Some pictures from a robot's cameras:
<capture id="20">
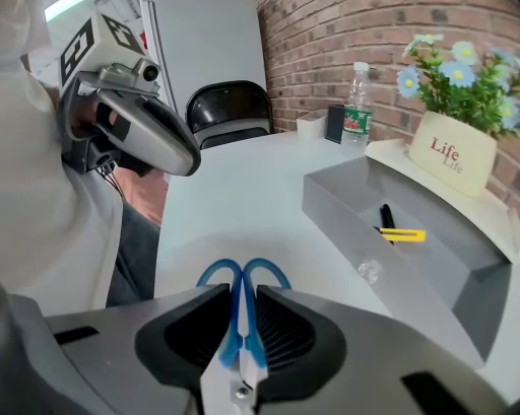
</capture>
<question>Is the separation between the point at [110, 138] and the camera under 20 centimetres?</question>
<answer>Yes</answer>
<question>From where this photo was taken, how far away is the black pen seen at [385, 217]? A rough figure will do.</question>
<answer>The z-distance from the camera to the black pen seen at [385, 217] is 17 centimetres.</answer>
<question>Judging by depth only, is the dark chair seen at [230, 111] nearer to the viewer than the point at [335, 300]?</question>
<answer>No</answer>
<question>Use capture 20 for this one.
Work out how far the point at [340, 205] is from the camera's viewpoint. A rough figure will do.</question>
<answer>Seen from the camera, the point at [340, 205] lies at a depth of 14 centimetres.</answer>
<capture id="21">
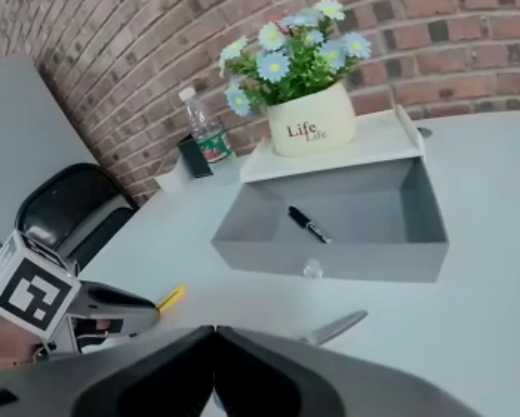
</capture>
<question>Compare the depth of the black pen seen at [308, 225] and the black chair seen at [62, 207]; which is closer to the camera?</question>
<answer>Of the black chair seen at [62, 207] and the black pen seen at [308, 225], the one nearer the lens is the black pen.</answer>
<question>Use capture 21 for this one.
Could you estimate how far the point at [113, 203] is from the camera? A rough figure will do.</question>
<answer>The distance between the lens and the point at [113, 203] is 78 centimetres.</answer>
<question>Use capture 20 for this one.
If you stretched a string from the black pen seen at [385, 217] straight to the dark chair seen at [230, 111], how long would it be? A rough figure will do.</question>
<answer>The distance from the black pen seen at [385, 217] to the dark chair seen at [230, 111] is 76 centimetres.</answer>
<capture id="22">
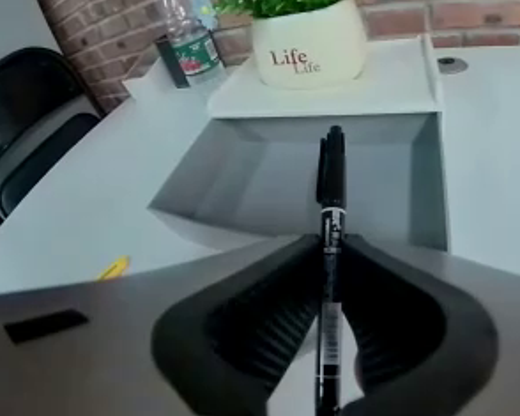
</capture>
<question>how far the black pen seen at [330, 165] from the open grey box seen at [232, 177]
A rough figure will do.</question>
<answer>A straight line from the black pen seen at [330, 165] to the open grey box seen at [232, 177] would be 18 centimetres long.</answer>
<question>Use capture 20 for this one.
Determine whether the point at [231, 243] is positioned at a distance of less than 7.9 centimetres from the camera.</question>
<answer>No</answer>
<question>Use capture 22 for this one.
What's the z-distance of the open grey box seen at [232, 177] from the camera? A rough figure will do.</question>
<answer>Measured from the camera, the open grey box seen at [232, 177] is 31 centimetres away.</answer>
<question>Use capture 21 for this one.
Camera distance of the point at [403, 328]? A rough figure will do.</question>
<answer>In camera coordinates, the point at [403, 328] has a depth of 17 centimetres.</answer>
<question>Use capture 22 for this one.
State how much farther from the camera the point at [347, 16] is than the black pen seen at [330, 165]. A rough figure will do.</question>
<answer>The range offset of the point at [347, 16] beyond the black pen seen at [330, 165] is 5 centimetres.</answer>
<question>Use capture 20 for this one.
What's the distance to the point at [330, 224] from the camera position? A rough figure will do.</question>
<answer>From where the picture was taken, the point at [330, 224] is about 17 centimetres away.</answer>
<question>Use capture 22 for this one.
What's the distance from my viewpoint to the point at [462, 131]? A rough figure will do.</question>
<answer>The range from the camera to the point at [462, 131] is 23 centimetres.</answer>
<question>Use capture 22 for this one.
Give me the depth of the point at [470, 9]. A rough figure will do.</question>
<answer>The point at [470, 9] appears at a camera distance of 26 centimetres.</answer>
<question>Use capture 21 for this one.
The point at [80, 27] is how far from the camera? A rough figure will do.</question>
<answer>The point at [80, 27] lies at roughly 47 centimetres from the camera.</answer>
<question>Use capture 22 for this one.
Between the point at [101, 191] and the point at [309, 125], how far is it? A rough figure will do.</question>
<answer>Taking depth into account, the point at [309, 125] and the point at [101, 191] are 34 centimetres apart.</answer>
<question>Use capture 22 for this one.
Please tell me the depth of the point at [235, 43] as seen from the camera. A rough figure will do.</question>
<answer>The picture puts the point at [235, 43] at a depth of 51 centimetres.</answer>
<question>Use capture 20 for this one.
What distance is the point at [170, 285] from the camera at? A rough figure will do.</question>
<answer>The z-distance from the camera to the point at [170, 285] is 14 centimetres.</answer>
